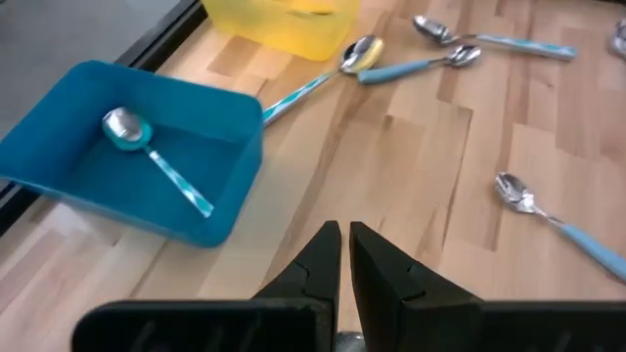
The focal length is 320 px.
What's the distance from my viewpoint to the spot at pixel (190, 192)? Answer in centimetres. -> ~28.4 cm.
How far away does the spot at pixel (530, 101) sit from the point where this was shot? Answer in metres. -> ~0.354 m.
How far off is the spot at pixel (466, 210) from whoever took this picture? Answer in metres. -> ~0.289 m.
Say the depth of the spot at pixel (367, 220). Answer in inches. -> ~11.2 in.
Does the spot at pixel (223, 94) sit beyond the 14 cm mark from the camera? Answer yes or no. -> Yes.
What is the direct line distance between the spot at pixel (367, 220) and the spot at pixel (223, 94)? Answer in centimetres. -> ~16.7 cm.
